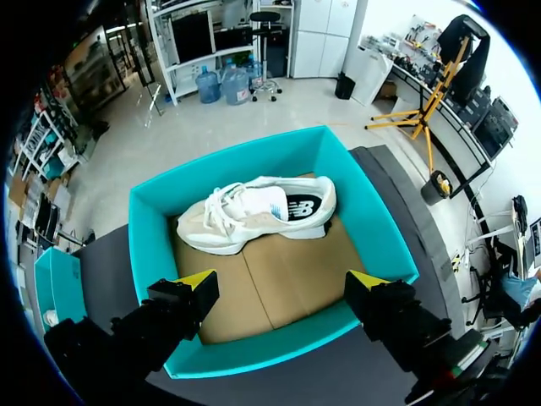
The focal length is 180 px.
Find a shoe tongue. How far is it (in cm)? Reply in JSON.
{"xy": [254, 200], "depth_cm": 26.9}
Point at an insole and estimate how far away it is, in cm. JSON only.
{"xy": [303, 206], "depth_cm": 31.9}
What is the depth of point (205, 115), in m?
1.649
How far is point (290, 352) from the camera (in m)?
0.150
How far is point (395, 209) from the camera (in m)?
0.389
